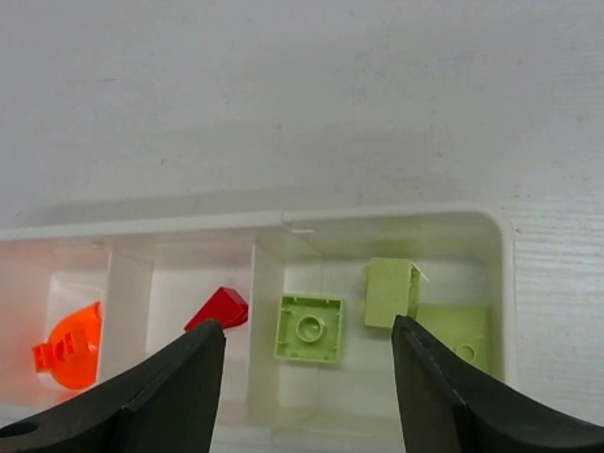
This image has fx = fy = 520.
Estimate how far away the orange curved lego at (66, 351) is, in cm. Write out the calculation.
Physical span ~ 4.1 cm
Opposite edges: (66, 318), (66, 386)
Span in the image = 386 - 318 = 68 px
Depth = focal length * physical span / span in the image = 520 * 4.1 / 68 = 31.4 cm
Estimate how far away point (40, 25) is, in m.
0.39
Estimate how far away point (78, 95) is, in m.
0.36
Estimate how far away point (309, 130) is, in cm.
29.9
